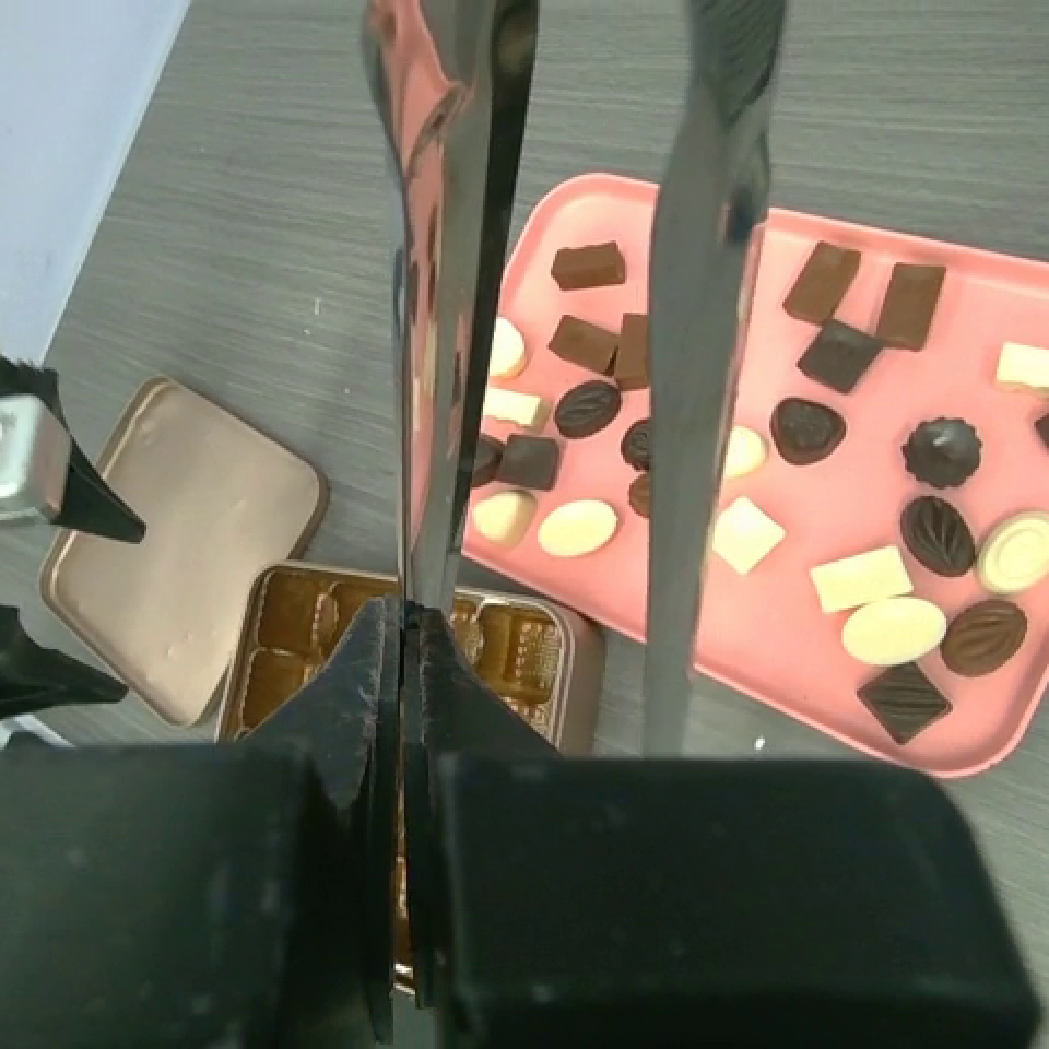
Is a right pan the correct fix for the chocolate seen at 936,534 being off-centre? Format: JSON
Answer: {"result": "yes"}
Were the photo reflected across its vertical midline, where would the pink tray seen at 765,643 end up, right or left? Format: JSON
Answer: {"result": "left"}
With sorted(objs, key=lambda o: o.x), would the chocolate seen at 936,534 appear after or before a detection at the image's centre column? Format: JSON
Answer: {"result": "after"}
